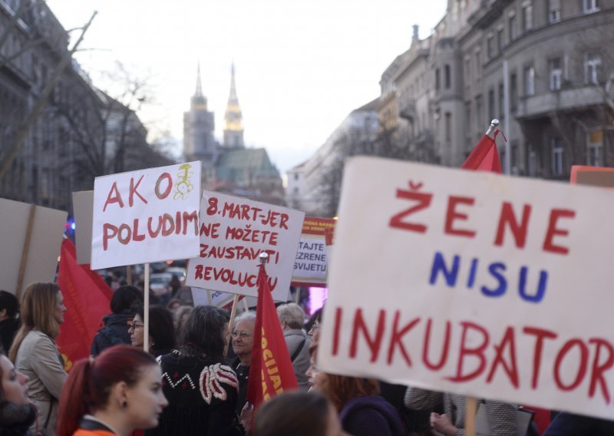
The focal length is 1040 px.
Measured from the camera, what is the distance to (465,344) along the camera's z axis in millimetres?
3477

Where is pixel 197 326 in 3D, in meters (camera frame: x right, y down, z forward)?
(-0.62, 0.62, 5.88)

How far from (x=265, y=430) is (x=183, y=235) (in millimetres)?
3486

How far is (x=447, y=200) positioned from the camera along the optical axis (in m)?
3.50

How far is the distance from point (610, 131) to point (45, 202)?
38.4 m

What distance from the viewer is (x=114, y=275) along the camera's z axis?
877 inches

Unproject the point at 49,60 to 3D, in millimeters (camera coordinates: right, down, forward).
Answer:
(-13087, -8016, 52625)

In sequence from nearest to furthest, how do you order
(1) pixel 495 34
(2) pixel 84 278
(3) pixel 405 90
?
(2) pixel 84 278, (1) pixel 495 34, (3) pixel 405 90

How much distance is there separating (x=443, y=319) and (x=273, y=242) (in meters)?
4.68

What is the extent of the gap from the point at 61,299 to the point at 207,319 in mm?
970

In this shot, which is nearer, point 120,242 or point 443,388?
point 443,388

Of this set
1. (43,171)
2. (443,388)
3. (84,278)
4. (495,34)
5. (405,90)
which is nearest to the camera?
(443,388)

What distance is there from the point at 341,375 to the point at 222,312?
193 centimetres

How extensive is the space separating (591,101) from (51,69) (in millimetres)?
31624

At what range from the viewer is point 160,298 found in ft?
75.7

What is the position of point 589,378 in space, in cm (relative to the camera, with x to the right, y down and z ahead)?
(96, 54, 352)

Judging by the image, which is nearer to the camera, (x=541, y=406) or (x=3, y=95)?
(x=541, y=406)

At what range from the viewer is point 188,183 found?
21.9 feet

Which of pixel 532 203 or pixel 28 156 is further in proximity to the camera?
pixel 28 156

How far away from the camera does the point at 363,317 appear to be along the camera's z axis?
11.3 ft

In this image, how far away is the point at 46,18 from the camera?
1174 inches

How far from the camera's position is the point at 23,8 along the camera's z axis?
2122cm

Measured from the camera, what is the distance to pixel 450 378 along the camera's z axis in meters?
3.47
